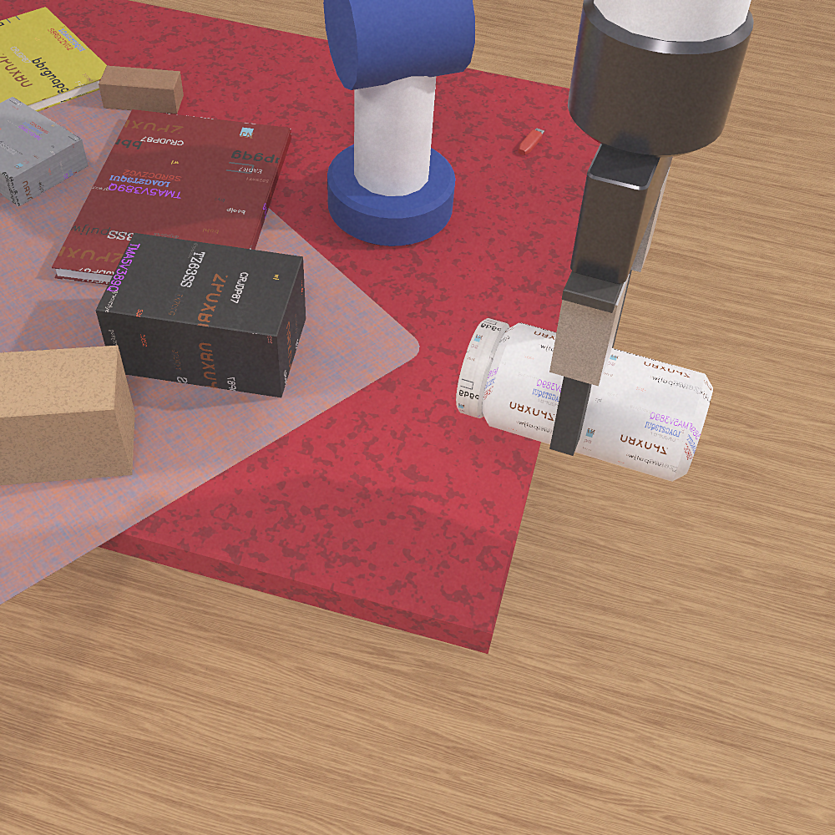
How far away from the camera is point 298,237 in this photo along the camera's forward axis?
79.1 centimetres

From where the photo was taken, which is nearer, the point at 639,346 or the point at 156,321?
the point at 156,321

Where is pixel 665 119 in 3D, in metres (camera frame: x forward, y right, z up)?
(0.394, 0.096, 0.115)

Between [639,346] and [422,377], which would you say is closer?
[422,377]

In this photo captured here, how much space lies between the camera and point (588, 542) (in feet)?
4.504

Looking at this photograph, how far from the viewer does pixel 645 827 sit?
1.138m

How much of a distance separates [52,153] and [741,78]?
1.702 m

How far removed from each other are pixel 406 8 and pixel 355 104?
9.6cm

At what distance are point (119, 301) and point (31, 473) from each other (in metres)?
0.121

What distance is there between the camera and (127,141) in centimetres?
83.7

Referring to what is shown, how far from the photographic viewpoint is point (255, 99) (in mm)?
903

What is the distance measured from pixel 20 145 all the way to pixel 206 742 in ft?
2.296

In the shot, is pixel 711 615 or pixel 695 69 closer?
pixel 695 69

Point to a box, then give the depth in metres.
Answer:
[141, 89], 0.865 metres

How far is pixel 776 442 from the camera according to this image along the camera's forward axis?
1501mm

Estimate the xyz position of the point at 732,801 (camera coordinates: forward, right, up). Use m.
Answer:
(1.162, 0.360, -0.438)

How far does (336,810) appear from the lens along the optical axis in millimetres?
1132

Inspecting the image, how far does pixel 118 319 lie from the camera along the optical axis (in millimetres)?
650
